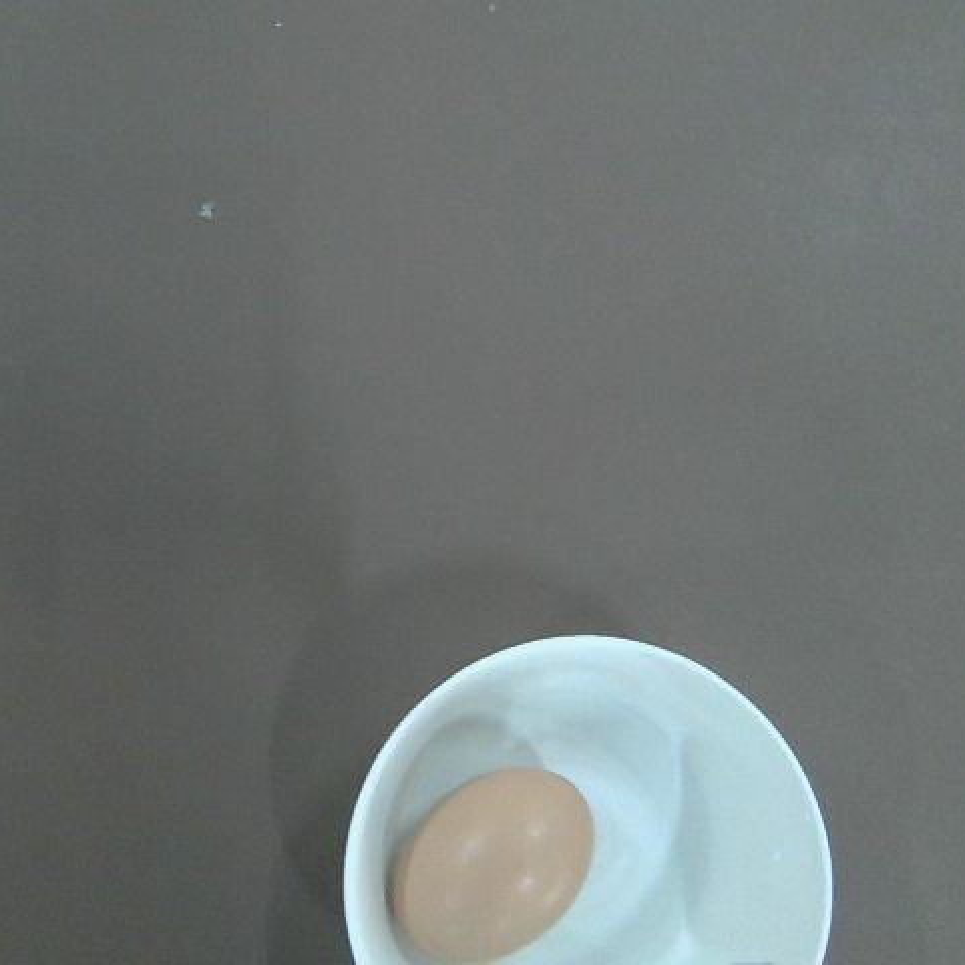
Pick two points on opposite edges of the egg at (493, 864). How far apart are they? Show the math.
True size: about 4.3 cm
Opposite edges: (436, 807), (553, 924)
Size in pixels = sqrt((553 - 436)^2 + (924 - 807)^2) = 165 px
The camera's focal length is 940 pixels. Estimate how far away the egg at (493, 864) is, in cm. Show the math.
Distance from the camera = focal length * true size / size in pixels = 940 * 4.3 / 165 = 24.5 cm
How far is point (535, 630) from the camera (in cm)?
28.0
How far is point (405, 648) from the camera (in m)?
0.280
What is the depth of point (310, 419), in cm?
29.0
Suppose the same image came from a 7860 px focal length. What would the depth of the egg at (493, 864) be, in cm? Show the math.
Distance from the camera = focal length * true size / size in pixels = 7860 * 4.3 / 165 = 204.8 cm
